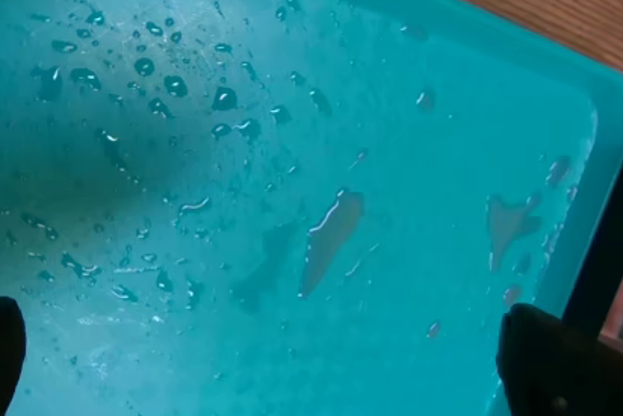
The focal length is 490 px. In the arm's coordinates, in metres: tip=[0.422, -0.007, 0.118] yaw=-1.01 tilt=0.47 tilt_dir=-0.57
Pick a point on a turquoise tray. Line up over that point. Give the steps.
Turquoise tray: pixel (177, 132)
Spot straight below the gripper: (138, 161)
Offset right in the picture ~ 0.016 m
Offset up in the picture ~ 0.011 m
Picture right, in the arm's axes = (cos(yaw), sin(yaw)) = (cos(-1.01), sin(-1.01)) = (0.532, -0.847)
Picture up, in the arm's axes = (-sin(yaw), cos(yaw)) = (0.847, 0.532)
Move = offset right * picture right + offset up * picture up = 0.016 * (0.532, -0.847) + 0.011 * (0.847, 0.532) = (0.018, -0.008) m
New position = tip + move = (0.422, -0.007) + (0.018, -0.008) = (0.440, -0.015) m
Distance to move = sqrt(0.018**2 + (-0.008)**2) = 0.01970 m
Lined up before moving (within 0.02 m)? 0.01970 < 0.02, so yes
